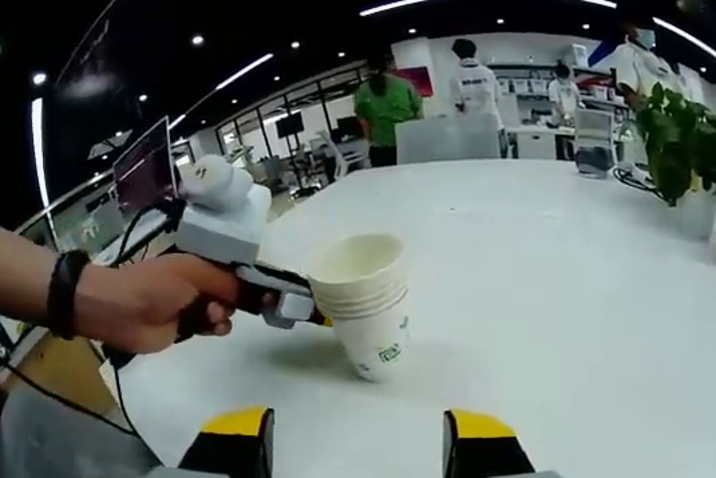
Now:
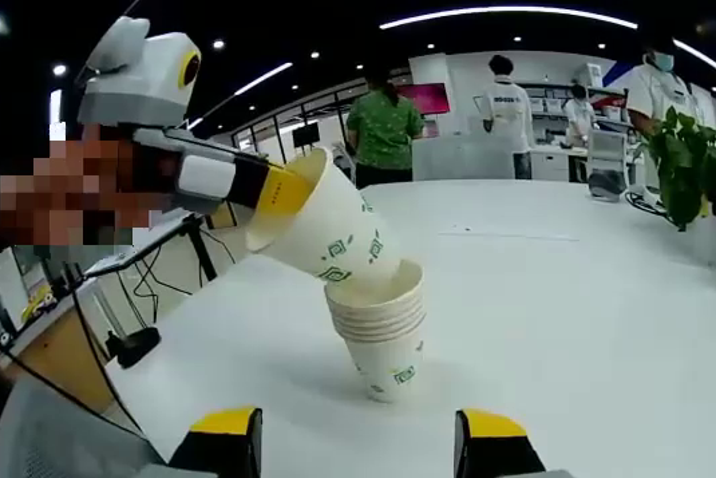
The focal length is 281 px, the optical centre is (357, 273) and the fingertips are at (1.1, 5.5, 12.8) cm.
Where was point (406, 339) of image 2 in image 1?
[389, 314]
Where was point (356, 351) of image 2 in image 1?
[340, 329]
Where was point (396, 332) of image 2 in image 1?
[379, 307]
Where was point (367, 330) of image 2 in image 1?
[349, 306]
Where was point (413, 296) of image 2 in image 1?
[394, 270]
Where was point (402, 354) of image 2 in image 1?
[385, 330]
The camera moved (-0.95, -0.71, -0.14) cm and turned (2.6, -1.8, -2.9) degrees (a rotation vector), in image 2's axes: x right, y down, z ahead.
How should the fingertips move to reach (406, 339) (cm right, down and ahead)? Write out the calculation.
Same point in image 1: (389, 314)
Lens distortion: too large to triangulate
Estimated depth ≈ 19.9 cm
Right of the camera ≈ 3.6 cm
Down from the camera ≈ 4.8 cm
From the fingertips = (right, down, depth) - fingertips = (3.6, 4.8, 19.9) - (1.1, 5.5, 12.8) = (2.5, -0.7, 7.1) cm
Between the fingers? no
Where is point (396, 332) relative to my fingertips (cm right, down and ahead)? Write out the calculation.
Same point in image 1: (379, 307)
Lens distortion: too large to triangulate
Estimated depth ≈ 19.3 cm
Right of the camera ≈ 2.8 cm
Down from the camera ≈ 4.2 cm
From the fingertips = (right, down, depth) - fingertips = (2.8, 4.2, 19.3) - (1.1, 5.5, 12.8) = (1.7, -1.3, 6.5) cm
Between the fingers? no
